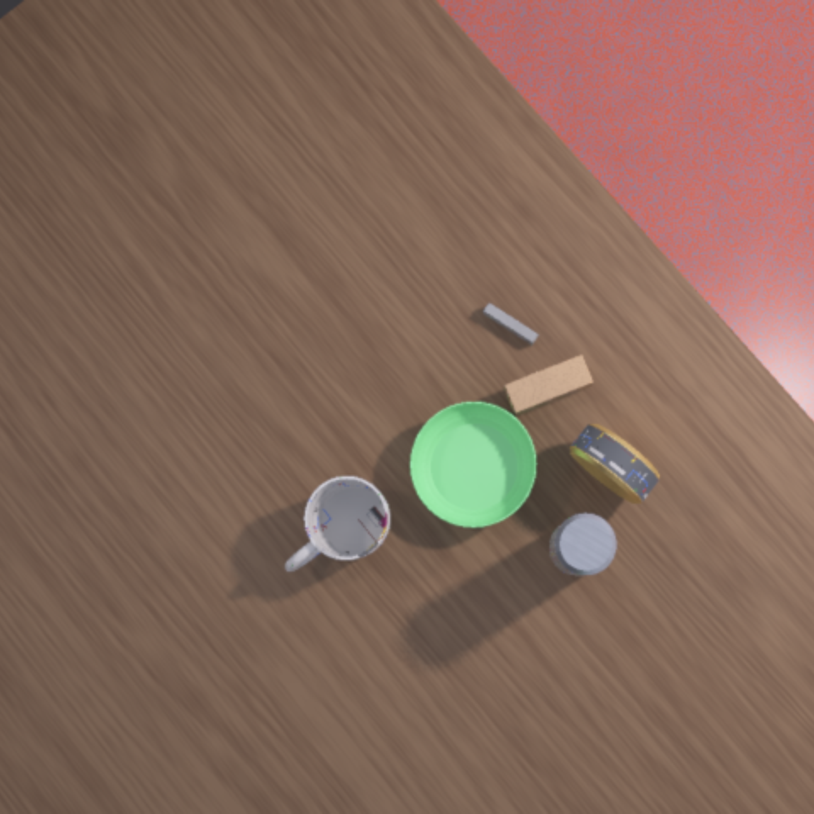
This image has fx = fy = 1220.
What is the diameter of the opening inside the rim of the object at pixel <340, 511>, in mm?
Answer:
72 mm.
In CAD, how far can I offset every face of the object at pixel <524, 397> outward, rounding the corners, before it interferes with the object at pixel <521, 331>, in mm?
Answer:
30 mm.
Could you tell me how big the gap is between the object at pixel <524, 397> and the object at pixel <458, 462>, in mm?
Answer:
5 mm.
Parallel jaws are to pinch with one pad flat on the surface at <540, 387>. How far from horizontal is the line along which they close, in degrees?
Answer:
90 deg.
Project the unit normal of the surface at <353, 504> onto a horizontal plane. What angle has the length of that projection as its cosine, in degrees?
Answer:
90 deg.
